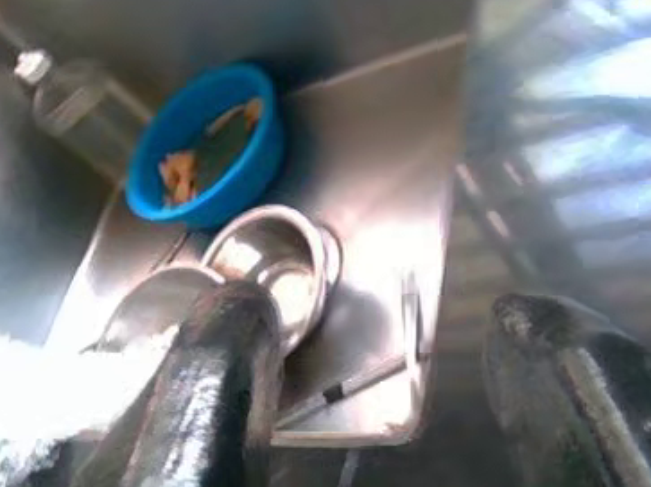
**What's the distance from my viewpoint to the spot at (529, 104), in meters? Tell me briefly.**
The depth of the spot at (529, 104) is 0.185 m.

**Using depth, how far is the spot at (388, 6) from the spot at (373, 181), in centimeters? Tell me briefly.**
Measured in 3D, the distance from the spot at (388, 6) to the spot at (373, 181) is 13.7 cm.

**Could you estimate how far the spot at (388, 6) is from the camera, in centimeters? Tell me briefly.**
Measured from the camera, the spot at (388, 6) is 54.9 cm away.

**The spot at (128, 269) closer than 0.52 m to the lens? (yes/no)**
no

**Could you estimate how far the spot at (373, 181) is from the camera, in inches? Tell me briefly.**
The distance between the lens and the spot at (373, 181) is 21.2 in.

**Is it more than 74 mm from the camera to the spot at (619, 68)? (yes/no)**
yes

